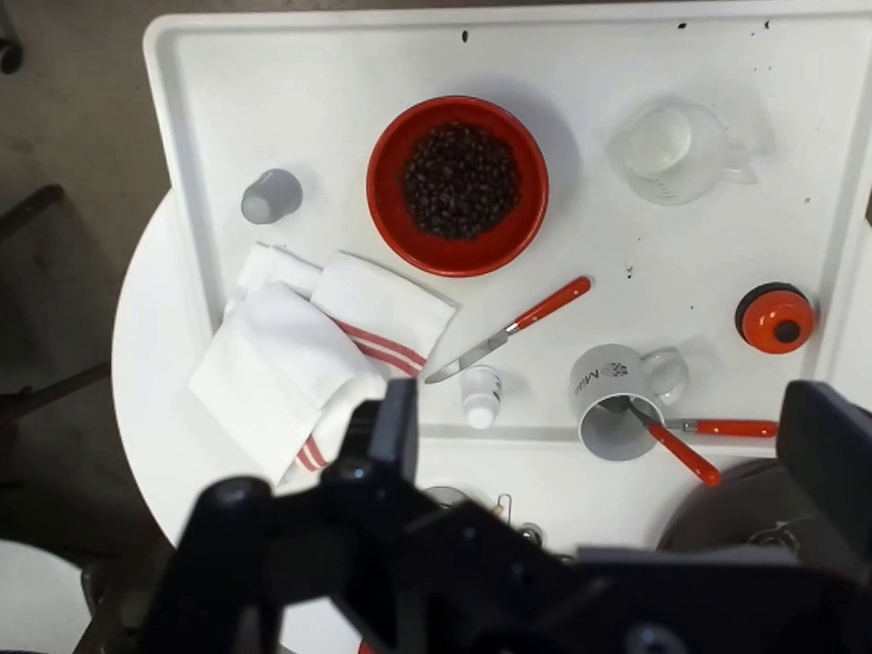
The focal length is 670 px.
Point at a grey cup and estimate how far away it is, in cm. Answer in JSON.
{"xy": [272, 197], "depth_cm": 61.3}
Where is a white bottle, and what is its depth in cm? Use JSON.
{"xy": [481, 397], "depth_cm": 73.1}
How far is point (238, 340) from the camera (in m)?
0.687
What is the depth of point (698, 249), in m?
0.657
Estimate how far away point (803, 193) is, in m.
0.626
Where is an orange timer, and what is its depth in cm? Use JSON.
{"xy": [777, 320], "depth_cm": 64.7}
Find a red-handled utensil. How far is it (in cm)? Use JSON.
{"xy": [687, 454], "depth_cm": 64.4}
